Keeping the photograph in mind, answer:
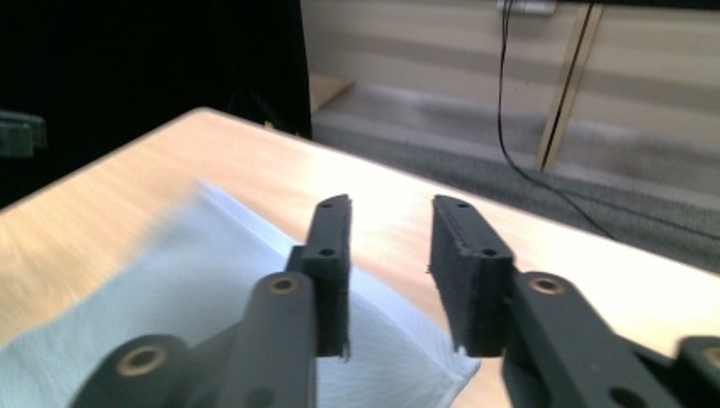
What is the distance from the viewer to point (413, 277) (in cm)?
35.1

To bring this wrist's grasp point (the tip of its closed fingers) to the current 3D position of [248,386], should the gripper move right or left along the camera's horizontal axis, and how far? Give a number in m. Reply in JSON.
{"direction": "left", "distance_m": 0.023}

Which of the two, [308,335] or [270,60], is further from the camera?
[270,60]

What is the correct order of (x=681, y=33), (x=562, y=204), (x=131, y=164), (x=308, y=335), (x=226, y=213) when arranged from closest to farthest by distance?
(x=308, y=335), (x=226, y=213), (x=131, y=164), (x=681, y=33), (x=562, y=204)

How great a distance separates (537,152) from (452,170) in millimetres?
376

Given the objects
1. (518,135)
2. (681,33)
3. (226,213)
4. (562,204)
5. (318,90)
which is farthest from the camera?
(318,90)

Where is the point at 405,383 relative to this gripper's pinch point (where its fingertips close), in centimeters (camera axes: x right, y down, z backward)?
(2.5, 12.7, -16.1)

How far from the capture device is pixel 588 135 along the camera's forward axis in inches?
63.70

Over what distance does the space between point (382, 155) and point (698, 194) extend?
46.08 inches

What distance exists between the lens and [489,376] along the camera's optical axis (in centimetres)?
27.7

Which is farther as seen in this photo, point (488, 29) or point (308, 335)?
point (488, 29)

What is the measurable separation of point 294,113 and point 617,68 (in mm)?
1106

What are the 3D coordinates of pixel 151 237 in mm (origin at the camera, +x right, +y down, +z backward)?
(-239, 39, -423)

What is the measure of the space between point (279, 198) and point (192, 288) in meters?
0.147

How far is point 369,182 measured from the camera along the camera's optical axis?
0.465 metres

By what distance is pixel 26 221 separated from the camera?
46.8 cm

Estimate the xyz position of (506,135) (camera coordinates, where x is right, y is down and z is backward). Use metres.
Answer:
(0.669, -0.310, -1.670)

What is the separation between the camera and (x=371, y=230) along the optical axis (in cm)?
40.3

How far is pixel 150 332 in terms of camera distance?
1.076 feet

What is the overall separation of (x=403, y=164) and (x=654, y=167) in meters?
0.979

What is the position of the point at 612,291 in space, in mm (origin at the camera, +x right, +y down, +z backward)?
(221, 77, -321)

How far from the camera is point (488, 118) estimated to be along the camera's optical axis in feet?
5.903

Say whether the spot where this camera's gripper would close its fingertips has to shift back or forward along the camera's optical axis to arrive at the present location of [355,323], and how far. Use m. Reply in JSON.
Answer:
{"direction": "forward", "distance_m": 0.195}

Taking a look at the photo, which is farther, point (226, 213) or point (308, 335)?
point (226, 213)

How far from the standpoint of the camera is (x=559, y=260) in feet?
1.149

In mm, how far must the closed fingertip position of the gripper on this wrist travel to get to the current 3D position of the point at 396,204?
319

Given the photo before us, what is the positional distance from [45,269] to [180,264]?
0.518 feet
